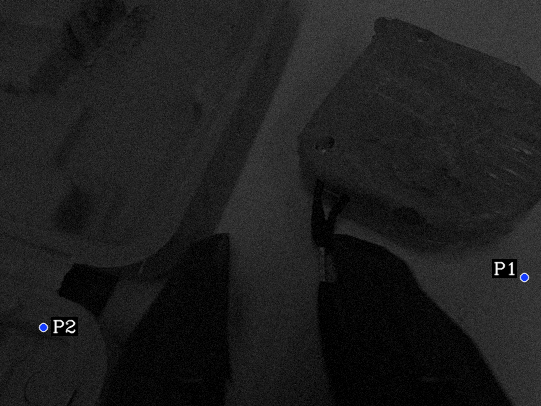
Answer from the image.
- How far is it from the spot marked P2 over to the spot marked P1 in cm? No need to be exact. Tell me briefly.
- About 11 centimeters, straight-line.
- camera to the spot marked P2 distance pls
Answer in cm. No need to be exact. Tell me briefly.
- Depth: 8 centimeters.
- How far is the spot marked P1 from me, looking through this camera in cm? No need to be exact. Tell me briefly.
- Somewhere near 10 centimeters.
